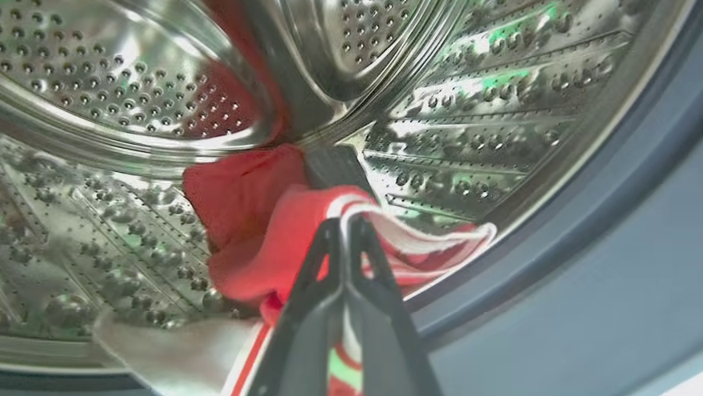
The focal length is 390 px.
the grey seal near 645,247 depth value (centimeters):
16.0
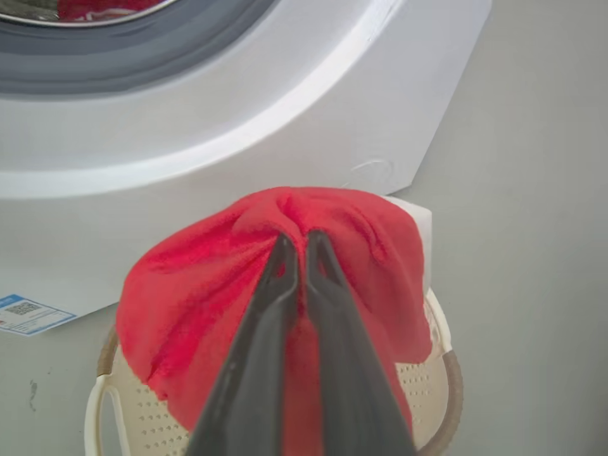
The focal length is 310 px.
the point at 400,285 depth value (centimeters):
12.0
